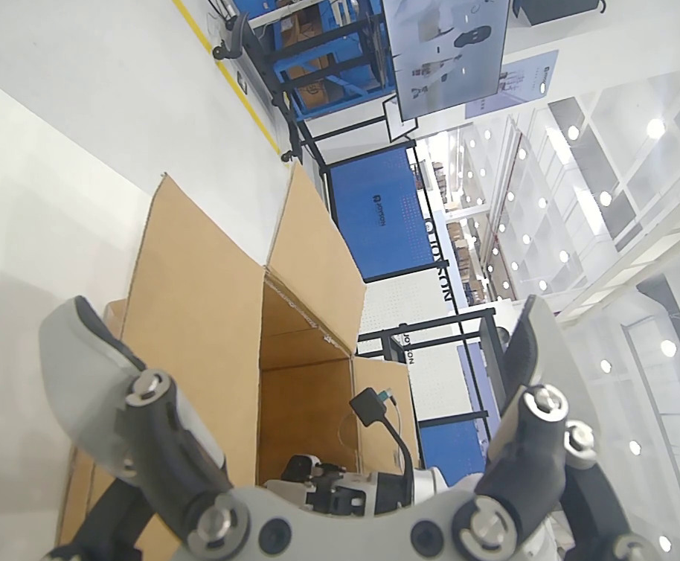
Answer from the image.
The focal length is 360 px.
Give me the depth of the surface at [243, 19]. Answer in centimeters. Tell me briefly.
The camera sees the surface at [243, 19] at a depth of 227.9 cm.
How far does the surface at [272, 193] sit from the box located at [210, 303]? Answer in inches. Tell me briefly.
The box located at [210, 303] and the surface at [272, 193] sit about 97.1 in from each other.
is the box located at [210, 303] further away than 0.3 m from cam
no
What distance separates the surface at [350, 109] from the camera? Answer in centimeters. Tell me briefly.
The distance between the lens and the surface at [350, 109] is 344.0 cm.
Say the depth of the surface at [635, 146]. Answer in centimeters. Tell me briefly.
Along the camera's viewing axis, the surface at [635, 146] is 410.3 cm out.
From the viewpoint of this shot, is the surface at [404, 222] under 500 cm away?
yes
